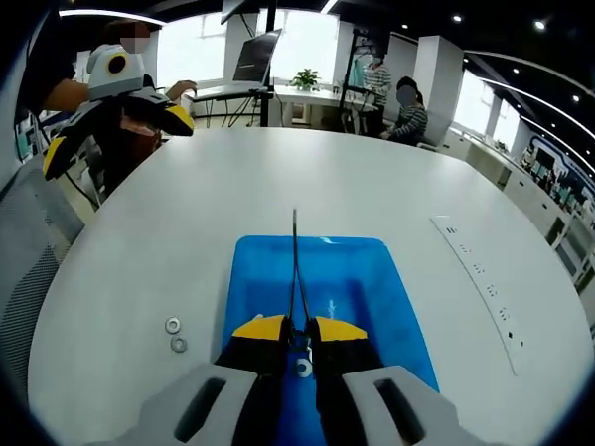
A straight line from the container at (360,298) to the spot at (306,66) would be 433 centimeters long.
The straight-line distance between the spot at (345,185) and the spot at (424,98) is 403 centimeters.
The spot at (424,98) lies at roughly 284 centimeters from the camera.
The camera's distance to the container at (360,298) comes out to 18 centimeters.
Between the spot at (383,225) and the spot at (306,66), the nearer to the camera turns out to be the spot at (383,225).
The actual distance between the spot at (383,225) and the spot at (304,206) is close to 11 centimeters.
